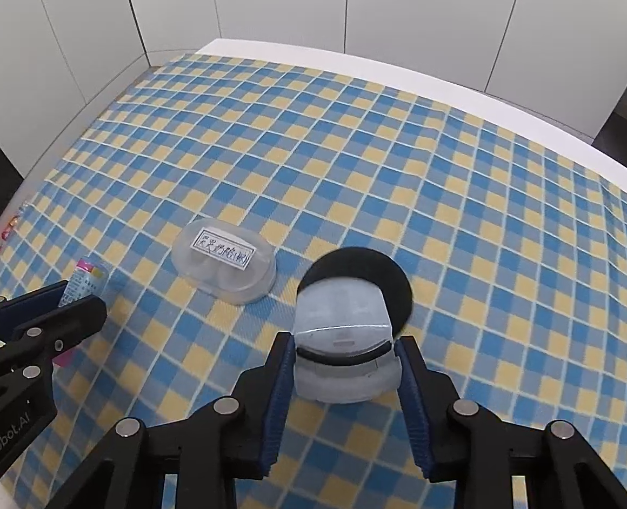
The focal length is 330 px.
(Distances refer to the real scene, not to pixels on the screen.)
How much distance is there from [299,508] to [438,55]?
1086 millimetres

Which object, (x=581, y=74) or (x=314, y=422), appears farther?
(x=581, y=74)

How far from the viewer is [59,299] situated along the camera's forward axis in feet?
0.45

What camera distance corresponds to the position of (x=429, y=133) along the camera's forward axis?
22.4 cm

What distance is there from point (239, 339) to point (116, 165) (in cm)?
18.0

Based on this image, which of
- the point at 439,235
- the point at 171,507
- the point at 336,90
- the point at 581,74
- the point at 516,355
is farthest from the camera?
the point at 581,74

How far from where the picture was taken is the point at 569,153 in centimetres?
21.8

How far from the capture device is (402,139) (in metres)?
0.22

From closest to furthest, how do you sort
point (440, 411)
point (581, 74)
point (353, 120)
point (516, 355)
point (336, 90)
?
point (440, 411), point (516, 355), point (353, 120), point (336, 90), point (581, 74)

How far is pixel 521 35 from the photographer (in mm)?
649

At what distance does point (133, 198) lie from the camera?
0.678 ft

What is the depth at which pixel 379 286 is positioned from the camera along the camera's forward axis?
0.15 meters

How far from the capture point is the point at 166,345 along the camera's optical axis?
157 mm

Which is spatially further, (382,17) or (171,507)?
(382,17)

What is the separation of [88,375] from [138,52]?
4.875 ft

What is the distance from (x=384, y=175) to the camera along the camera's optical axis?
0.20 metres

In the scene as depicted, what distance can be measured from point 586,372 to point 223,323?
0.20 metres

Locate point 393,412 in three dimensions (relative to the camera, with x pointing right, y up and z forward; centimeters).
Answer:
(3.6, -7.3, 13.8)

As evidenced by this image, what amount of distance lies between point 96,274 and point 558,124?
122.9 centimetres

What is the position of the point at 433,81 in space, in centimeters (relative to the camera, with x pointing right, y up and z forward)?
(10.7, 16.0, 26.2)

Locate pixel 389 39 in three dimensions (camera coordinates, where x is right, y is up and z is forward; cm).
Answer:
(22.0, 66.0, 84.6)

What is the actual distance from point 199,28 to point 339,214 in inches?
48.57

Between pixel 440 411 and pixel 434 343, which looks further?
pixel 434 343
